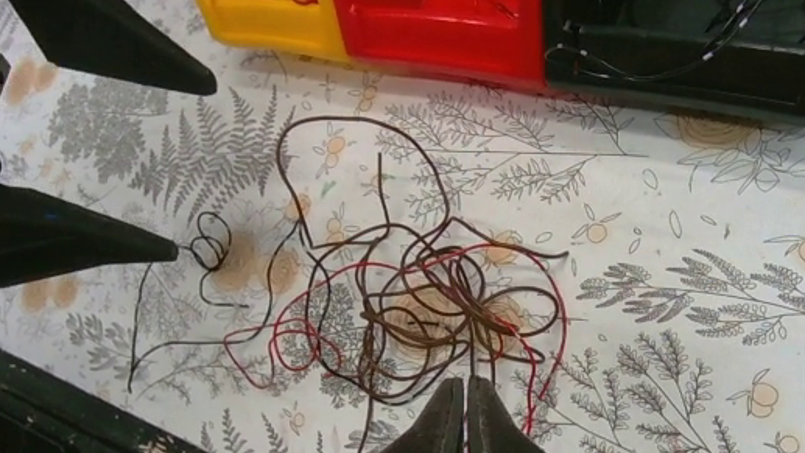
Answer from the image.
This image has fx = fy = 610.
end effector approach offset of the yellow bin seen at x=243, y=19 (centimeters)	28.9
lateral move to align with the yellow bin (centimeters; use signs: + is right)	-13.7
